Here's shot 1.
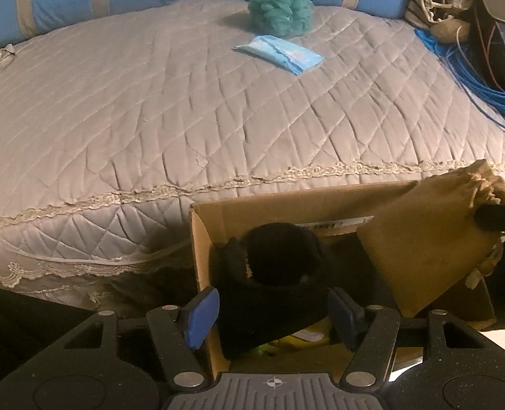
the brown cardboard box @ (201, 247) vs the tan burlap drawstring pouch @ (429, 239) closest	The tan burlap drawstring pouch.
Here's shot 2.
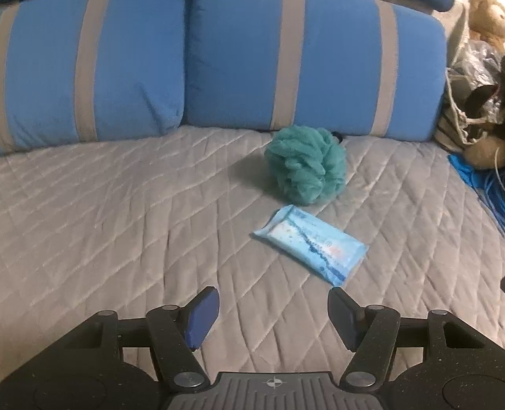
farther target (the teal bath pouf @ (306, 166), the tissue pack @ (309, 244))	The teal bath pouf.
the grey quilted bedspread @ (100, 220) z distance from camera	14.1 in.
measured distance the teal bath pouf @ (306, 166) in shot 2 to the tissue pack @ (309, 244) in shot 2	4.5 in.
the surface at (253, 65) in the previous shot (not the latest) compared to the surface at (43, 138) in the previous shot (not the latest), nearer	The surface at (43, 138) in the previous shot (not the latest).
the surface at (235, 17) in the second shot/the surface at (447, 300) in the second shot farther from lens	The surface at (235, 17) in the second shot.
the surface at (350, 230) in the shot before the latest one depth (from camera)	12.1 in.
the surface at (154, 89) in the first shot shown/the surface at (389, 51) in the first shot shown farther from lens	The surface at (389, 51) in the first shot shown.
